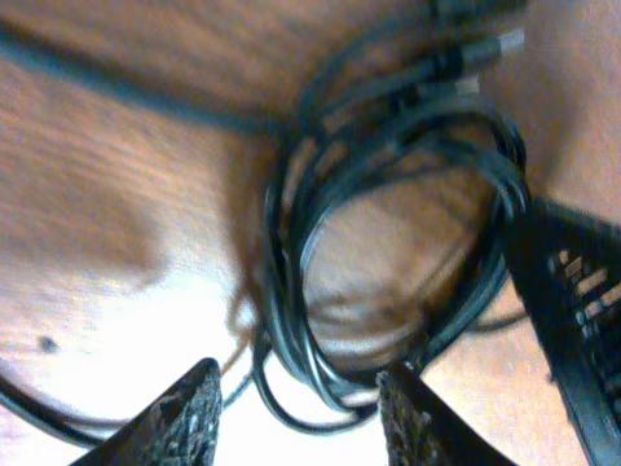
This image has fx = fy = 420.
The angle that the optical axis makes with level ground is 51 degrees.
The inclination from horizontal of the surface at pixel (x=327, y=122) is 10 degrees.
